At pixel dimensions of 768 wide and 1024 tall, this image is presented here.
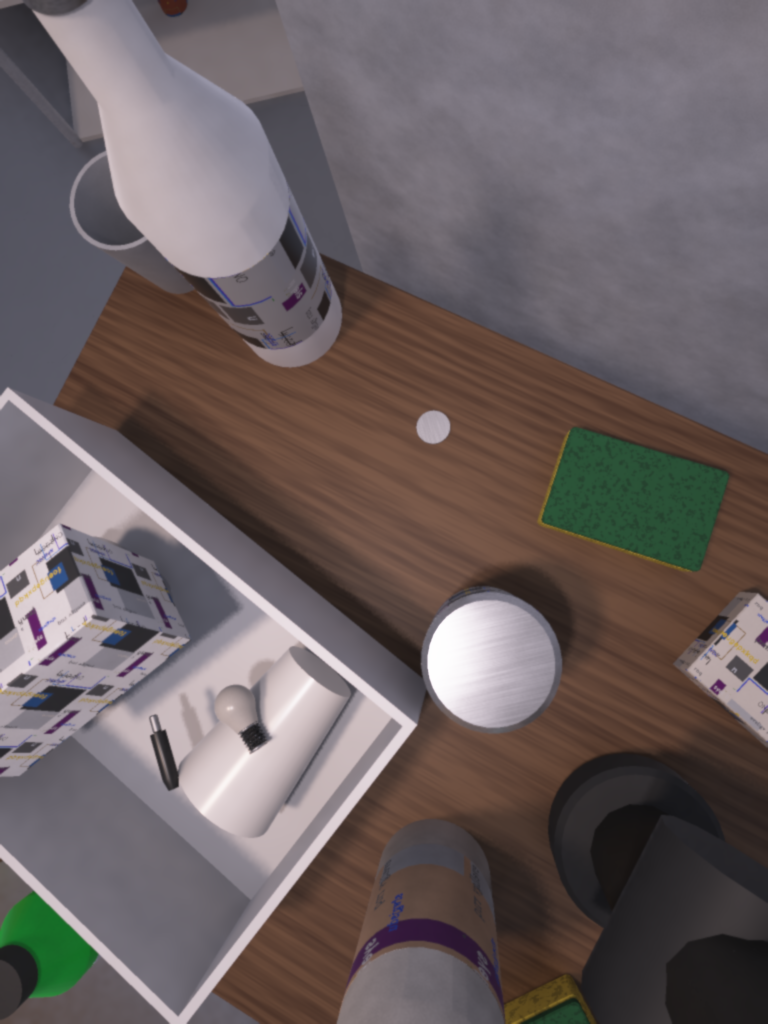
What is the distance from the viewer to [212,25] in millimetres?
1255

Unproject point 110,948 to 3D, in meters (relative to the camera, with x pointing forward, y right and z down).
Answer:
(0.339, -0.144, 0.231)

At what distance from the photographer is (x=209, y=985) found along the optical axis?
0.330 m

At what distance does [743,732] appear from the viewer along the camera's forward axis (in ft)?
1.385

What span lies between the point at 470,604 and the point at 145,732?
275 mm

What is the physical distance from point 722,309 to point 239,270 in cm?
53.0

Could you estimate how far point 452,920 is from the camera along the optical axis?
0.318 m

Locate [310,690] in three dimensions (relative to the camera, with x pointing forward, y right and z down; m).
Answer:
(0.393, -0.045, 0.109)

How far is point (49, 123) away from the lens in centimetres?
129.0

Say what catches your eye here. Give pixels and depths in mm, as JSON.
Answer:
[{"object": "can", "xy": [490, 660], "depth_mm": 337}, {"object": "bulb", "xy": [240, 715], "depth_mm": 378}]

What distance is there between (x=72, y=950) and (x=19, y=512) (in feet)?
0.894

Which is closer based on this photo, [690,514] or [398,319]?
[690,514]

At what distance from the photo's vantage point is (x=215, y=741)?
1.311 ft

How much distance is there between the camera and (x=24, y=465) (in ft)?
1.377

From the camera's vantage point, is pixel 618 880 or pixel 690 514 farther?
pixel 690 514

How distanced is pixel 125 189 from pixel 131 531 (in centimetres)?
26.4

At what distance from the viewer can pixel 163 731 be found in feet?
1.324

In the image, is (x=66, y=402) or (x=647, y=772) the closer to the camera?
(x=647, y=772)
